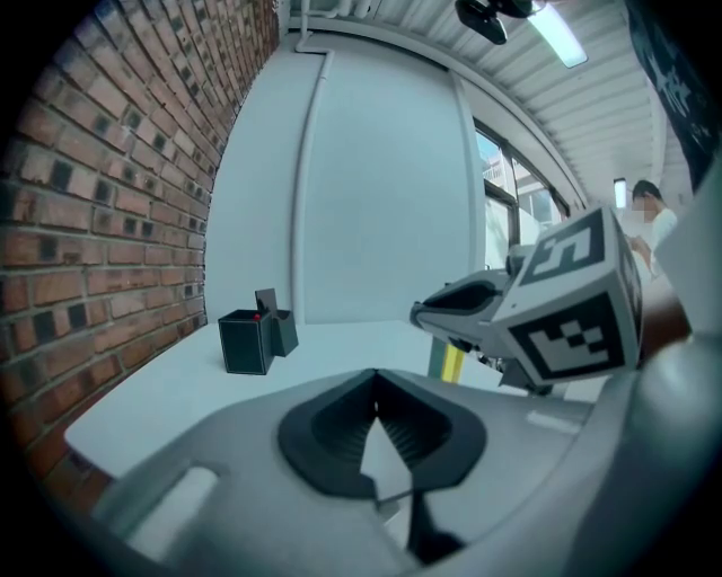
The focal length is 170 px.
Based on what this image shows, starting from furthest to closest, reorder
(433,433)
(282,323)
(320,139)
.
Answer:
(320,139), (282,323), (433,433)

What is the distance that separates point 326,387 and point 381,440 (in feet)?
0.609

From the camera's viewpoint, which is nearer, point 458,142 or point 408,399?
point 408,399

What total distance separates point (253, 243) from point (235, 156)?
403 mm

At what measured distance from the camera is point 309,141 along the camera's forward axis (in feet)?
1.831

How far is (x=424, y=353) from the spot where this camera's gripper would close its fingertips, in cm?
37.9

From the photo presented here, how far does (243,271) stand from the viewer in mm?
561

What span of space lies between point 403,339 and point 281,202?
0.665m

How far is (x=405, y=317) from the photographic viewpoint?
76.1 cm

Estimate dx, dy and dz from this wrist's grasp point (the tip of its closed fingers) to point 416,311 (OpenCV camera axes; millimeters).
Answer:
(53, -22, 91)

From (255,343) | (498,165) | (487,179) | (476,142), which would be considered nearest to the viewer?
(255,343)

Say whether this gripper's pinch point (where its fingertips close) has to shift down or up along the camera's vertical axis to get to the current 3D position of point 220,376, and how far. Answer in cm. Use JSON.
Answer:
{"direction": "down", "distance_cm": 12.4}

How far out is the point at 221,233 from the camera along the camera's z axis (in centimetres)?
52.3

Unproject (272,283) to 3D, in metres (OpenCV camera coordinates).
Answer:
(-0.356, -0.007, 0.595)

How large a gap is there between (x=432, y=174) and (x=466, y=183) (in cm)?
23.9

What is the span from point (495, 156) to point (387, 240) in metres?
1.781

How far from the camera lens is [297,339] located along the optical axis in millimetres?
438

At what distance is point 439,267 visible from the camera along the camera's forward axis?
0.785 metres

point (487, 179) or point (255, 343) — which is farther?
point (487, 179)

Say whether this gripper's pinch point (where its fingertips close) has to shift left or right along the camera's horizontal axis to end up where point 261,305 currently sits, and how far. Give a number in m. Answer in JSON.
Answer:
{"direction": "left", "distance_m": 0.253}

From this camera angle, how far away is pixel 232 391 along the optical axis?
21.9 centimetres

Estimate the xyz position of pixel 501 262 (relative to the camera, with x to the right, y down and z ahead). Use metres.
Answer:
(1.226, -0.214, 1.310)

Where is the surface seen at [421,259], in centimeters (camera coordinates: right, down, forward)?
(25.0, -11.8, 75.4)

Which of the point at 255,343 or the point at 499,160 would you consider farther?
the point at 499,160

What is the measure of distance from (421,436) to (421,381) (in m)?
0.029

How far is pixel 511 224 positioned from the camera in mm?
1300

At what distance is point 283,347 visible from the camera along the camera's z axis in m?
0.362
